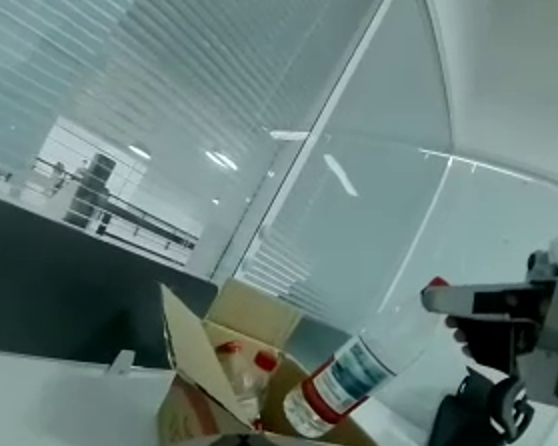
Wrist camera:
> From the viewpoint of this shot, is the spot at pixel (437, 55) under 10 ft away?
A. No B. Yes
B. Yes
> Please compute the straight-line distance between the spot at pixel (55, 265) and the spot at pixel (409, 191).
A. 10.4 ft B. 5.1 ft C. 1.2 ft D. 2.5 ft
B. 5.1 ft
> i need the depth for the spot at pixel (421, 425)
A. 2.5 ft B. 4.5 ft C. 8.0 ft
B. 4.5 ft
> The spot at pixel (421, 425) to the spot at pixel (219, 17), how far?
A. 3.0 ft B. 6.3 ft
B. 6.3 ft
> Depth estimate for the spot at pixel (113, 73), please.
A. 0.8 ft B. 1.5 ft
B. 1.5 ft
